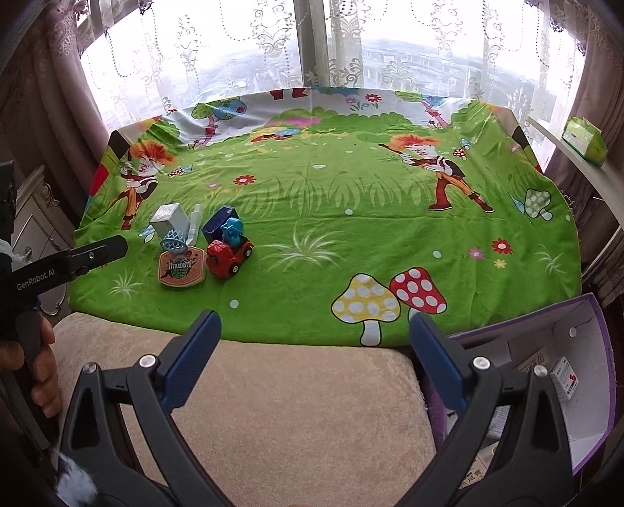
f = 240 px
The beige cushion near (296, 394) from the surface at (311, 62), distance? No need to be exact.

about 0.71 metres

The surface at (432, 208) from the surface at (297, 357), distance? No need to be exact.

about 0.26 metres

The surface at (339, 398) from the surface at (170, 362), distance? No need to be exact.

about 0.11 metres

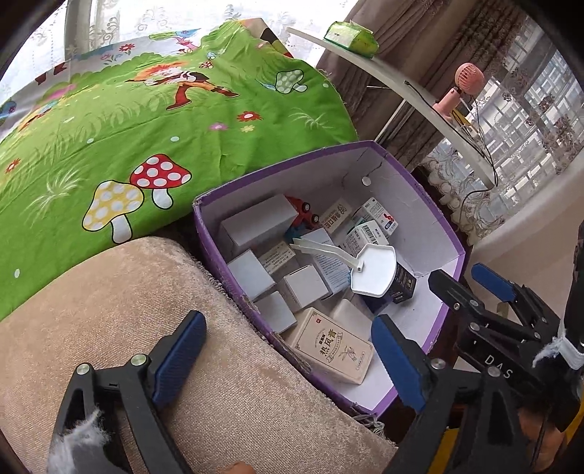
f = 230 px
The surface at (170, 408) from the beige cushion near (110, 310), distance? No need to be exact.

about 0.06 metres

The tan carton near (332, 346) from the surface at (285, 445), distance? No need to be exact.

about 0.16 metres

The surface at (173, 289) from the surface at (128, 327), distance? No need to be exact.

about 0.04 metres

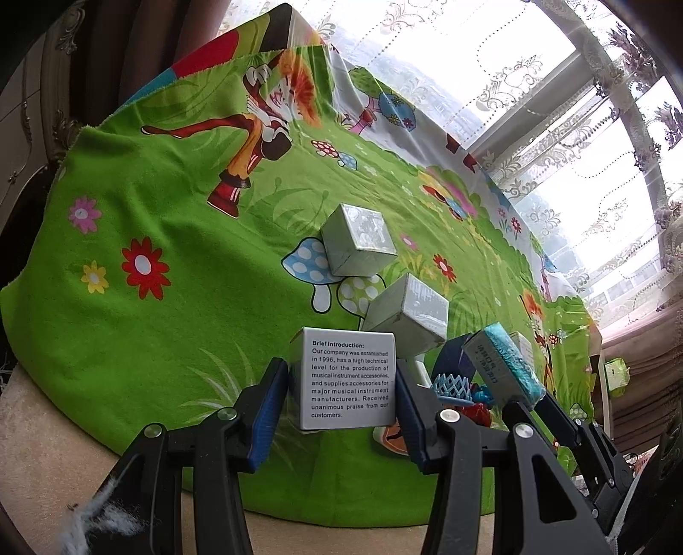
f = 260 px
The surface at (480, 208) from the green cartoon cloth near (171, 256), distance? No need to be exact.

about 0.57 metres

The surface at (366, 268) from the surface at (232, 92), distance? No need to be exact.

about 0.20 metres

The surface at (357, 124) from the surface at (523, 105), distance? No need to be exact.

about 0.40 metres

